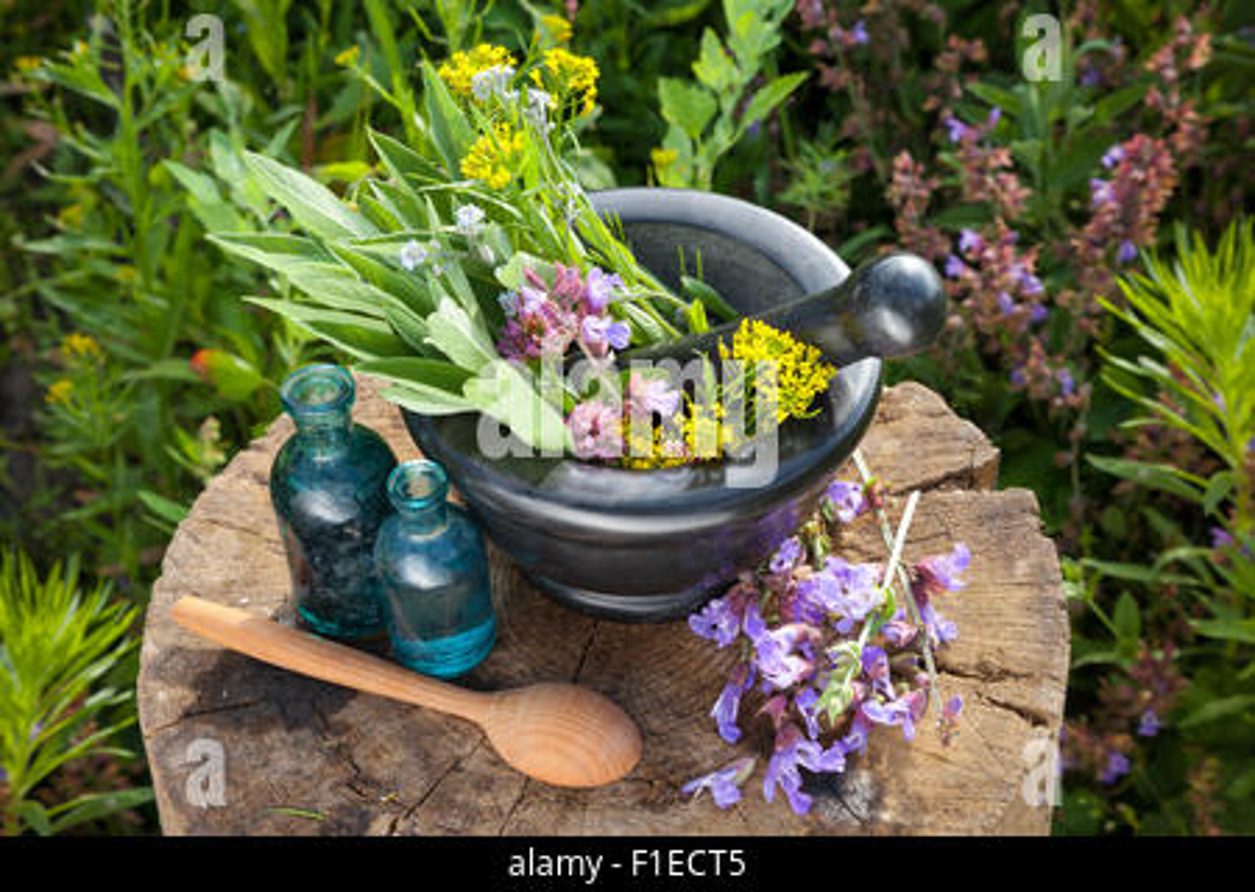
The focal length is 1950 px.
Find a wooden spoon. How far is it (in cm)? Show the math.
Pixel: (506, 714)
Edge pixels: (171, 609), (640, 759)
Apparent span = sqrt((640 - 171)**2 + (759 - 609)**2) = 492 px
Real span ~ 17.1 cm
Distance = focal length * real span / apparent span = 1950 * 17.1 / 492 = 67.8 cm
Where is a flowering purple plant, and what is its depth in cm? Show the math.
Pixel: (826, 650)
Edge pixels: (726, 806), (877, 500)
Apparent span = sqrt((877 - 726)**2 + (806 - 500)**2) = 341 px
Real span ~ 12.0 cm
Distance = focal length * real span / apparent span = 1950 * 12.0 / 341 = 68.6 cm
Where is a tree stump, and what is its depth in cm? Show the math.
Pixel: (651, 673)
Edge pixels: (140, 714), (1061, 656)
Apparent span = sqrt((1061 - 140)**2 + (714 - 656)**2) = 923 px
Real span ~ 32.9 cm
Distance = focal length * real span / apparent span = 1950 * 32.9 / 923 = 69.5 cm
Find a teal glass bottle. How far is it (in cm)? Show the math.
Pixel: (330, 503)
Edge pixels: (319, 366), (341, 636)
Apparent span = sqrt((341 - 319)**2 + (636 - 366)**2) = 271 px
Real span ~ 9.7 cm
Distance = focal length * real span / apparent span = 1950 * 9.7 / 271 = 69.8 cm
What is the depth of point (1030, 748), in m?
0.68
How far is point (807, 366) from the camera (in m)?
0.64
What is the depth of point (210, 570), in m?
0.75
